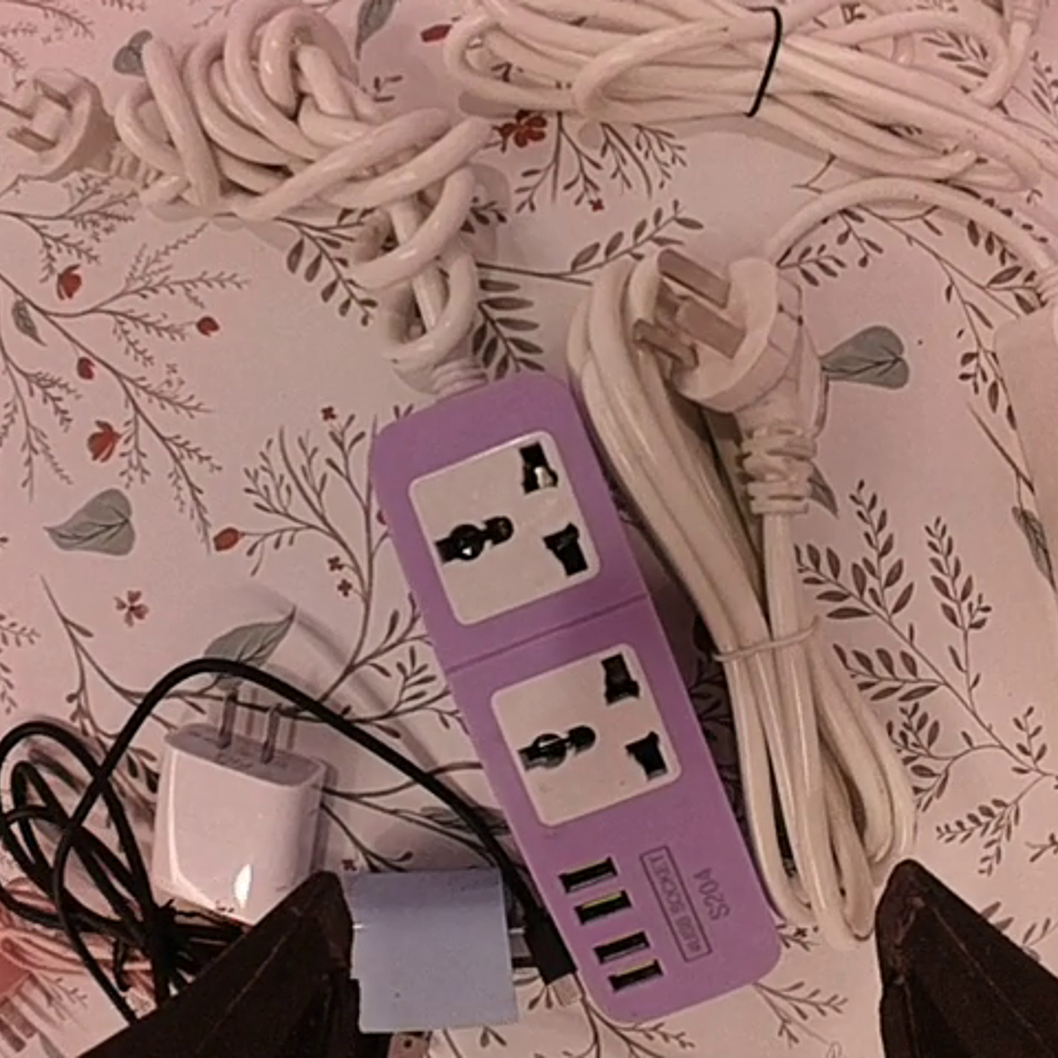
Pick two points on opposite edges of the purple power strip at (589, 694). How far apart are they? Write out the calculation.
Actual size ≈ 4.8 cm
Edges: (472, 740), (673, 662)
Size in pixels = √((673 - 472)² + (740 - 662)²) = 216 px
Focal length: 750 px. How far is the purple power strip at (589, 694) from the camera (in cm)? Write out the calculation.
Distance from the camera = focal length · actual size / size in pixels = 750 · 4.8 / 216 = 16.7 cm
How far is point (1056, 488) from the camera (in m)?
0.19
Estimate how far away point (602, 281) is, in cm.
15.6
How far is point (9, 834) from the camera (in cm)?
16.5
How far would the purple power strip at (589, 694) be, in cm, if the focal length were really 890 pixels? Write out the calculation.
Distance from the camera = focal length · actual size / size in pixels = 890 · 4.8 / 216 = 19.8 cm
